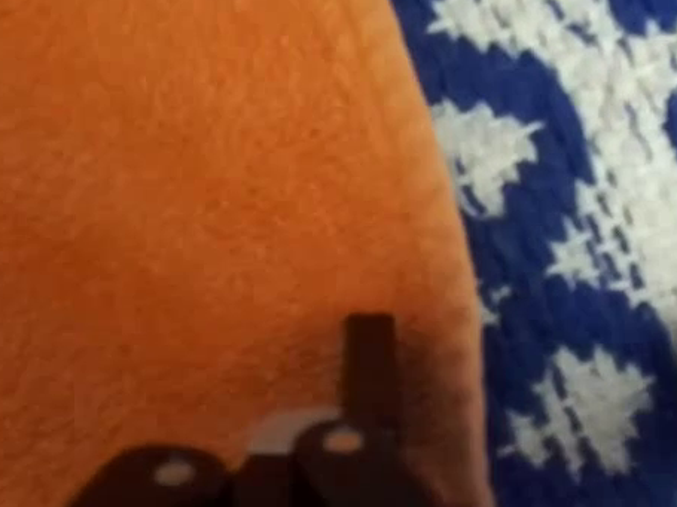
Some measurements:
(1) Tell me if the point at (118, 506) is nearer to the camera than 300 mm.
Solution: Yes
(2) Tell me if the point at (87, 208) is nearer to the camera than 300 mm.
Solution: Yes
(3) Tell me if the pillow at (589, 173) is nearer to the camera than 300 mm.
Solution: Yes
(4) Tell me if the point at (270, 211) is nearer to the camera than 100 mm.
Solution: No
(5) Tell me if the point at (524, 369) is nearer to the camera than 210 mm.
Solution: Yes
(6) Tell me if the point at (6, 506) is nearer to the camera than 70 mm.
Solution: No
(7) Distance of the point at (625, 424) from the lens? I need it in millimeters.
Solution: 153
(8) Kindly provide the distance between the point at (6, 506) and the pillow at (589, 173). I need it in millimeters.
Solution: 95
